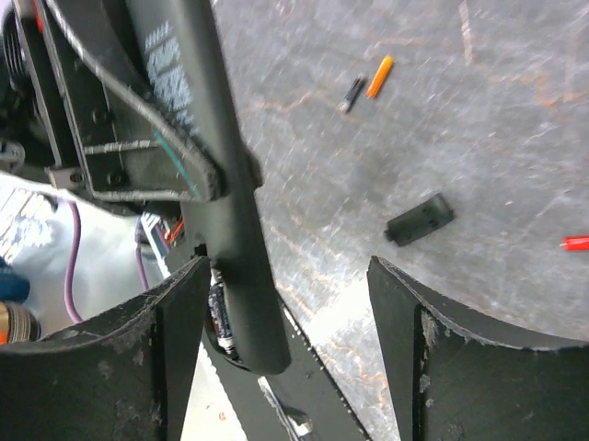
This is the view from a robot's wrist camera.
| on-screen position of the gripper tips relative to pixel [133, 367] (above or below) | above |
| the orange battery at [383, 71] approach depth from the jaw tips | 272 millimeters |
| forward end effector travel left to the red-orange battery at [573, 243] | 68 millimeters |
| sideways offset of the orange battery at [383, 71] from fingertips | right: 99 millimeters |
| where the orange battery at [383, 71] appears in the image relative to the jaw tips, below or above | above |
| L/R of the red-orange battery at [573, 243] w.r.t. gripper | right |
